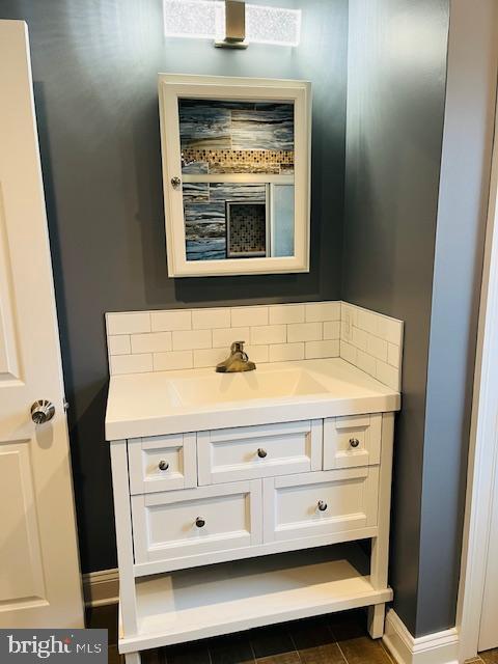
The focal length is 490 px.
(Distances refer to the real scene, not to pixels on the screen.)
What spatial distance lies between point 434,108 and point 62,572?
194cm

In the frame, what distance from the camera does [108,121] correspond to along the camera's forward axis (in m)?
1.72

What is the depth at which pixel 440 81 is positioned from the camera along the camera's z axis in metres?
1.34

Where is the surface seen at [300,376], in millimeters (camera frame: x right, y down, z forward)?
(203, 174, 1933)

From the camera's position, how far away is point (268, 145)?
6.00ft

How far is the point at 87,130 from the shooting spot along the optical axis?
1.71m

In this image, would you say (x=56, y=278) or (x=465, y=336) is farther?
(x=56, y=278)

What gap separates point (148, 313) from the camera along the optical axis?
1877 mm

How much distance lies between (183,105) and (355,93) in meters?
0.65

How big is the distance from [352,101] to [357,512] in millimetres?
1506

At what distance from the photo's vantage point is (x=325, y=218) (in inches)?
78.7

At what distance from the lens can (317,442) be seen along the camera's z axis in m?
1.58

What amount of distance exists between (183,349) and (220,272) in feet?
1.11

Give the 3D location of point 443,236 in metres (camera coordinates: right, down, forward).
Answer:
(0.56, -0.27, 1.40)

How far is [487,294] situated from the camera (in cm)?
145

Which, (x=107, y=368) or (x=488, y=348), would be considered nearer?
(x=488, y=348)

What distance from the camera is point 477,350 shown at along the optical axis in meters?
1.48

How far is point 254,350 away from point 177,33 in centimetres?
118

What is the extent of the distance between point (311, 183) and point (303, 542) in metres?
1.34

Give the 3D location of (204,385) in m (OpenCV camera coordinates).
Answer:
(-0.17, 0.20, 1.87)

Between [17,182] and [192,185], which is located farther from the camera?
[192,185]
